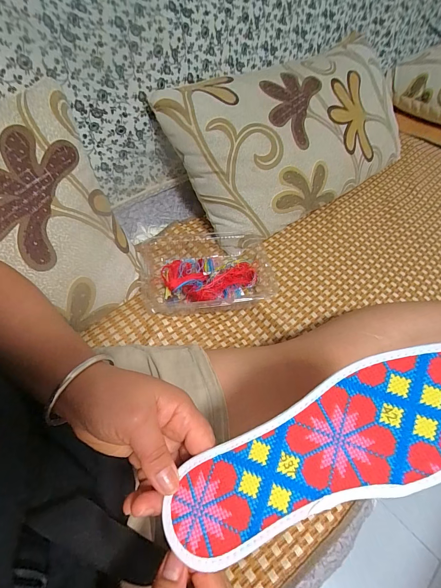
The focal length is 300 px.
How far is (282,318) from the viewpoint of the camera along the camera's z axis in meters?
0.542

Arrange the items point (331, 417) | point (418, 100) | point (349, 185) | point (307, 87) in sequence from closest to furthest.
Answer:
1. point (331, 417)
2. point (307, 87)
3. point (349, 185)
4. point (418, 100)

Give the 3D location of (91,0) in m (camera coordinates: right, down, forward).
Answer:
(-0.203, -0.462, 0.468)

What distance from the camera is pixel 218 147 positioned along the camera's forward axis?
560 mm

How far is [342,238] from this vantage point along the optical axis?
665 millimetres

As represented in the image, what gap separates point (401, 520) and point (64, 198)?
39.93 inches

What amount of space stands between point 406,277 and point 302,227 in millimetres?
240

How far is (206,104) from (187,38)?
142mm

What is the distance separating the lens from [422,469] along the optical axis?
0.640ft

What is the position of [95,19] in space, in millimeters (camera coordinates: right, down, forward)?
(-199, -434, 471)

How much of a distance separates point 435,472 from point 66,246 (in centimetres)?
46.0

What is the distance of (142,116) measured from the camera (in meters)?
0.574

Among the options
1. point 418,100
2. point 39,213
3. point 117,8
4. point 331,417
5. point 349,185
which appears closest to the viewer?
point 331,417

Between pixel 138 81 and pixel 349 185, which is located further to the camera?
pixel 349 185

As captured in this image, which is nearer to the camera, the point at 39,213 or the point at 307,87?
the point at 39,213

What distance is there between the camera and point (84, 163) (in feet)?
1.469

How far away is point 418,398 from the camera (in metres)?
0.206

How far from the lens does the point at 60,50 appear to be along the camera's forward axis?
0.461 meters

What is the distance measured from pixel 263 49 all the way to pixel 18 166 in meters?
0.654

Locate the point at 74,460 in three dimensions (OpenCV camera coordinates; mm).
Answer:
(-132, 150, 268)

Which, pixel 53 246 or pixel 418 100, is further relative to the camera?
pixel 418 100

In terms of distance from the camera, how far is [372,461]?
0.661 feet

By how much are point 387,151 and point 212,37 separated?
0.493m
